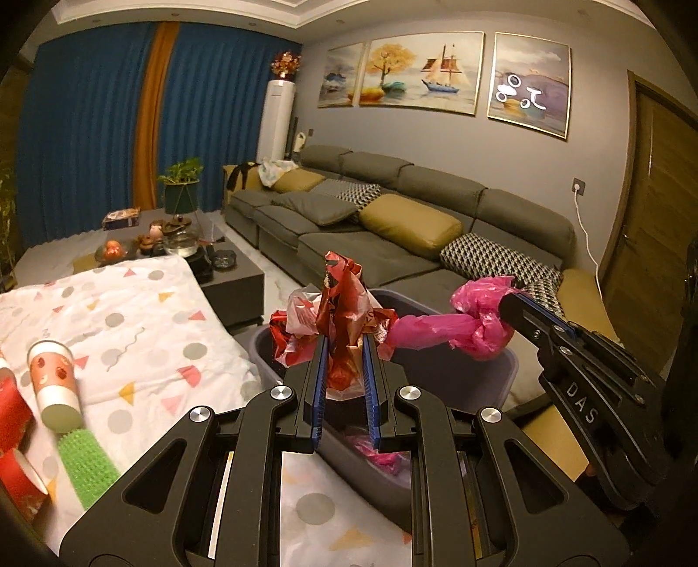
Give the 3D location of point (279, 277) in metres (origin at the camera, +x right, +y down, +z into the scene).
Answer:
(-0.456, -0.006, 1.786)

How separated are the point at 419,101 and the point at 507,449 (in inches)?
92.60

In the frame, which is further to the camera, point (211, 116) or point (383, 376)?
point (211, 116)

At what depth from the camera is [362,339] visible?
117mm

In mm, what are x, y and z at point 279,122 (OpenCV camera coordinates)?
(-797, -1865, 2728)

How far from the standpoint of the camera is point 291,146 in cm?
308.4

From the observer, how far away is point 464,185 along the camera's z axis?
5.094ft

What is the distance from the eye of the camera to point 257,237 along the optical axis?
79.39 inches

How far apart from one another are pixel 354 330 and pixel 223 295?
0.900 m

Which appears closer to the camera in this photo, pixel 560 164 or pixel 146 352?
pixel 146 352

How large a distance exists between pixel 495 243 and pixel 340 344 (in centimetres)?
146.5

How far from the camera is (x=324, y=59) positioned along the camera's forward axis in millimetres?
2381

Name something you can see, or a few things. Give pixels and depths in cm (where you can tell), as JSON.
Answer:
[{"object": "crumpled red plastic bag", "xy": [344, 305], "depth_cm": 12.1}, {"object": "dark coffee table", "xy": [228, 275], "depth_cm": 92.6}, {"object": "white patterned cloth", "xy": [122, 322], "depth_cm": 27.8}, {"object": "green roller", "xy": [85, 466]}, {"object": "paper cup", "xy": [54, 383]}, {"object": "grey trash bin", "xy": [492, 383], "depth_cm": 27.4}]

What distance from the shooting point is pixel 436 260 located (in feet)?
4.822

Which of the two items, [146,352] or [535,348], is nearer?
[146,352]

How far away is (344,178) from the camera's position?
7.517 feet

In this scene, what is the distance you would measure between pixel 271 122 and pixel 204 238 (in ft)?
7.472

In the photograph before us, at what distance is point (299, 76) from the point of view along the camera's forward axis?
107.67 inches
